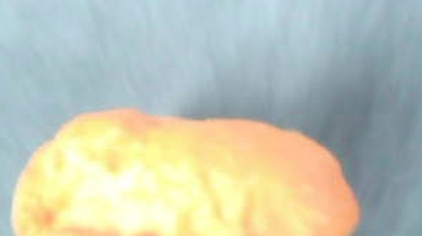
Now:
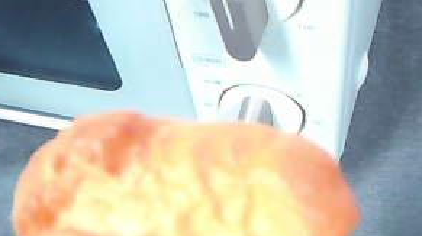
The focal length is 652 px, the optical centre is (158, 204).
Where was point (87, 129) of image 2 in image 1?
moved
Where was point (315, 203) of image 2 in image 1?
moved
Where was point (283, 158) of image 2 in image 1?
moved
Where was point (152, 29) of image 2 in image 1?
out of view
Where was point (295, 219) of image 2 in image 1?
moved
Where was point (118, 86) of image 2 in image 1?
out of view
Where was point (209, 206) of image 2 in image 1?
moved
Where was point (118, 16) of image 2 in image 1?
out of view
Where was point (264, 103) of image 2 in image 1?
out of view
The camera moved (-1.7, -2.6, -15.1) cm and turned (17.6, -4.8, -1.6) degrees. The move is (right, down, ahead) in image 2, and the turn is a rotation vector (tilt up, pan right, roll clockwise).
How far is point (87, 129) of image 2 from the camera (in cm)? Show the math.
Match in image 1: it moved, so can't triangulate
Depth ≈ 9.5 cm
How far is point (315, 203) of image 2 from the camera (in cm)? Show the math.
Match in image 1: it moved, so can't triangulate
Depth ≈ 8.8 cm
